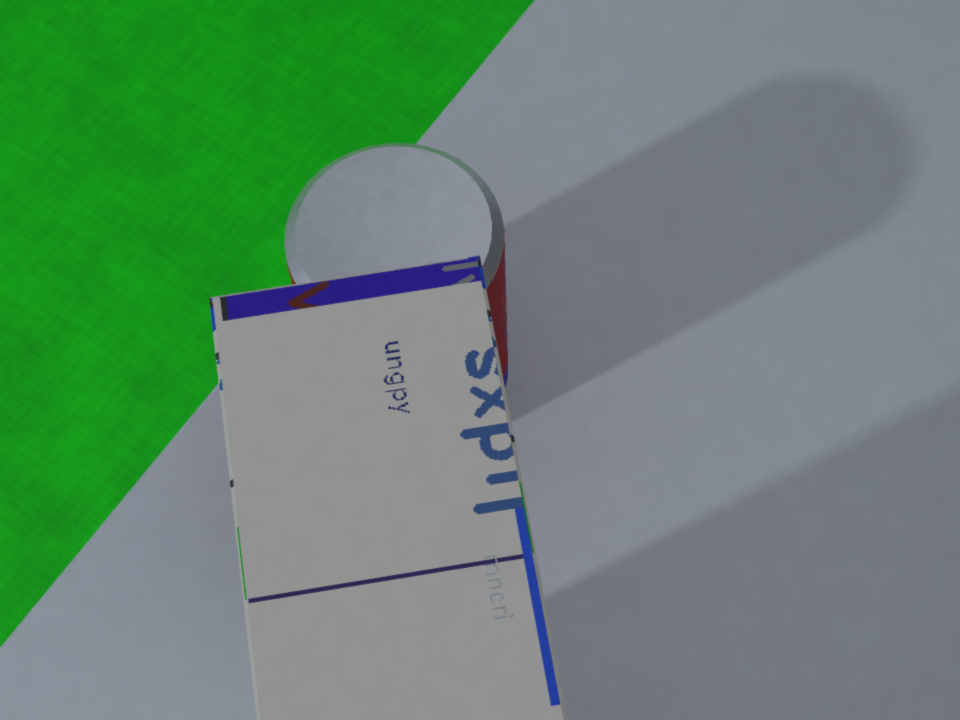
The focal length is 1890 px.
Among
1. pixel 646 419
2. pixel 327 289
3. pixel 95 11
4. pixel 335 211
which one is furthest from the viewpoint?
pixel 95 11

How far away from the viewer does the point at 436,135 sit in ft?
2.555

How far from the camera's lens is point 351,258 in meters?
0.627

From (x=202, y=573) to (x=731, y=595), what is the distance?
0.194m

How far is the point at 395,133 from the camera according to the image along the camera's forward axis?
1.615m

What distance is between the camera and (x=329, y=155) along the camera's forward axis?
1.607 meters

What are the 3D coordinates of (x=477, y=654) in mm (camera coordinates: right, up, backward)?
(0, -57, -364)

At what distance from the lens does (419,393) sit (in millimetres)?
390

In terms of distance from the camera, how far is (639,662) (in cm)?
67.7

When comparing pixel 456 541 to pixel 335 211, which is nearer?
pixel 456 541

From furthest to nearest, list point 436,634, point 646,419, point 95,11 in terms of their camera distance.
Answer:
point 95,11, point 646,419, point 436,634

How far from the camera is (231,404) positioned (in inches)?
15.34

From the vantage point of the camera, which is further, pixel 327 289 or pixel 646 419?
pixel 646 419

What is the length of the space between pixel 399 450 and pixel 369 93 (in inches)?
50.29

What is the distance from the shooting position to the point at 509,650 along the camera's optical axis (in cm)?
36.5

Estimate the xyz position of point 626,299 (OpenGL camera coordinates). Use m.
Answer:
(0.058, 0.024, -0.742)

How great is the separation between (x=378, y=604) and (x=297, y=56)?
4.361 feet

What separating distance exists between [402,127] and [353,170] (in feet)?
3.232

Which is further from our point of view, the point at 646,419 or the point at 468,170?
the point at 646,419

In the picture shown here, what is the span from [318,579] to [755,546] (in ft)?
1.149

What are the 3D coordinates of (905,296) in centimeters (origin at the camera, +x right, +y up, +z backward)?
(16.7, 2.5, -74.0)

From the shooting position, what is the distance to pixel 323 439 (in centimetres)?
38.6

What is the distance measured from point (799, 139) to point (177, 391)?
835mm
